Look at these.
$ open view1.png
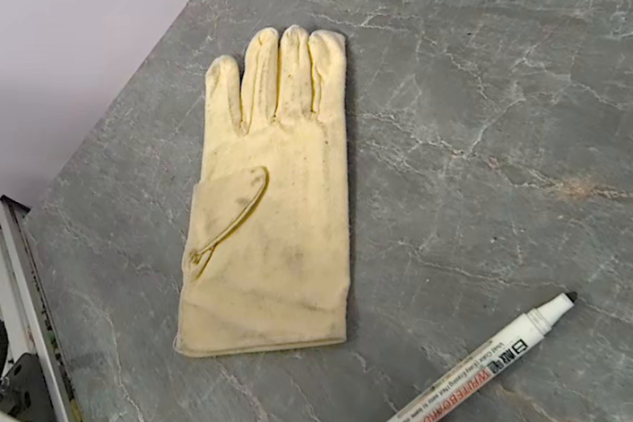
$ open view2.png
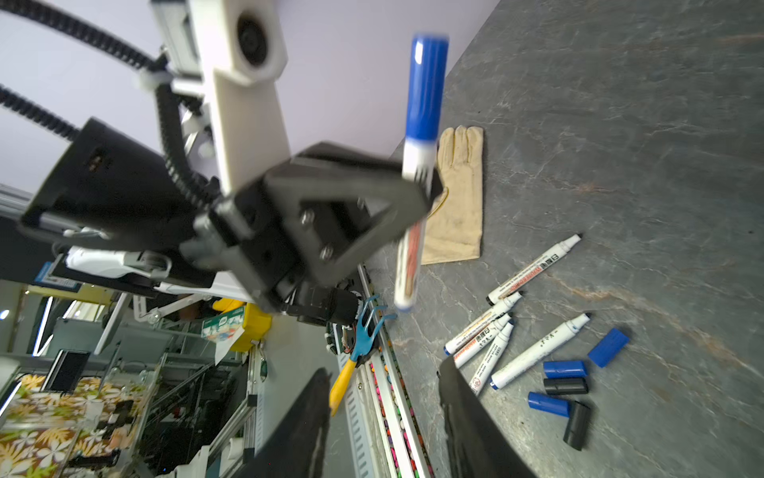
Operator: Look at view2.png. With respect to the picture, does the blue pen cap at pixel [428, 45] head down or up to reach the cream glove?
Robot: Down
